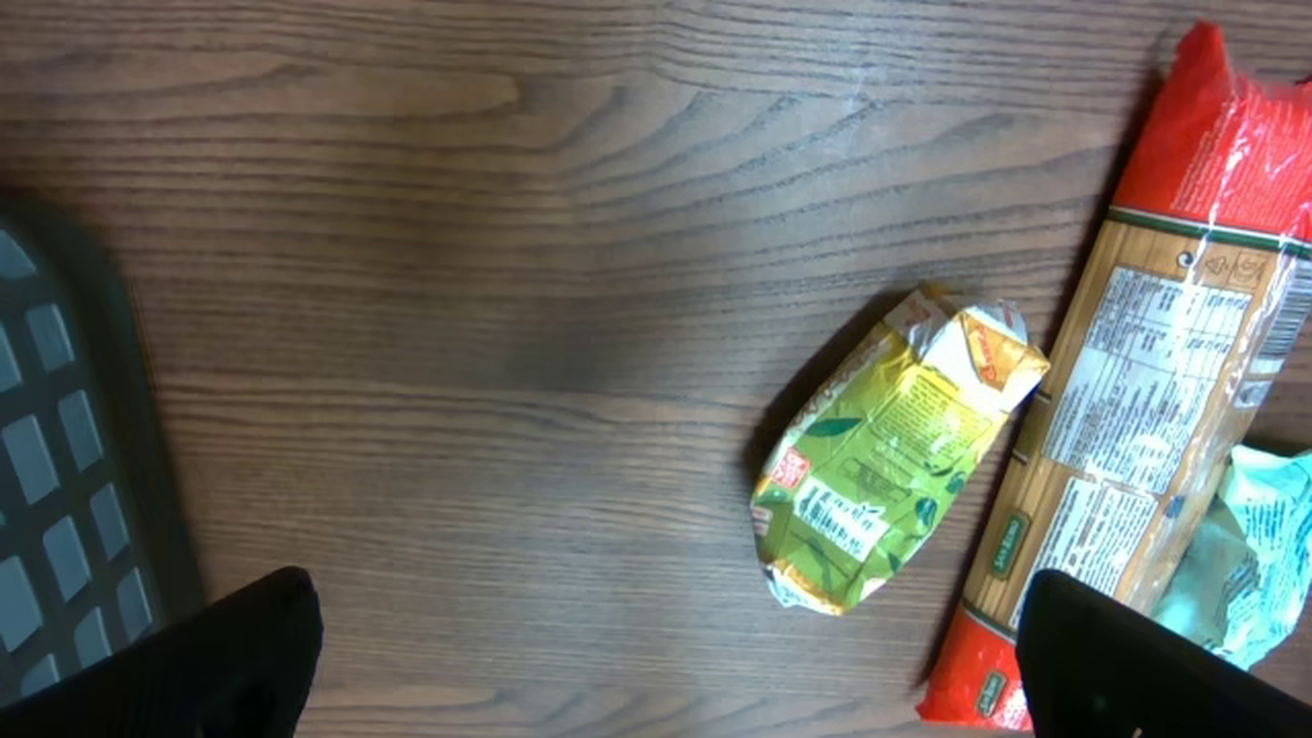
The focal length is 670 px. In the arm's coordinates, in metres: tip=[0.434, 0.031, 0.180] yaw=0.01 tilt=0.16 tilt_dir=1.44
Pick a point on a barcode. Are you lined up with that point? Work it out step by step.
Barcode: pixel (849, 523)
Where the gripper would land: (648, 316)
Gap right in the image ≈ 0.079 m
Gap up in the image ≈ -0.074 m
Image right, in the arm's axes = (cos(yaw), sin(yaw)) = (cos(0.01), sin(0.01)) = (1.000, 0.010)
Image up, in the arm's axes = (-sin(yaw), cos(yaw)) = (-0.010, 1.000)
Move = gap right * image right + gap up * image up = 0.079 * (1.000, 0.010) + (-0.074) * (-0.010, 1.000) = (0.080, -0.073) m
Target = tip + move = (0.434, 0.031) + (0.080, -0.073) = (0.514, -0.042) m
Length of the move = sqrt(0.080^2 + (-0.073)^2) = 0.108 m
Lined up (within 0.02 m)? 0.108 >= 0.02, so no
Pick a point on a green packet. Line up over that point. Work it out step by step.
Green packet: pixel (890, 433)
Where the gripper would land: (648, 316)
Gap right in the image ≈ 0.089 m
Gap up in the image ≈ -0.033 m
Image right, in the arm's axes = (cos(yaw), sin(yaw)) = (cos(0.01), sin(0.01)) = (1.000, 0.010)
Image up, in the arm's axes = (-sin(yaw), cos(yaw)) = (-0.010, 1.000)
Move = gap right * image right + gap up * image up = 0.089 * (1.000, 0.010) + (-0.033) * (-0.010, 1.000) = (0.089, -0.032) m
Target = tip + move = (0.434, 0.031) + (0.089, -0.032) = (0.523, -0.001) m
Length of the move = sqrt(0.089^2 + (-0.032)^2) = 0.095 m
Lined up before moving (within 0.02 m)? 0.095 >= 0.02, so no
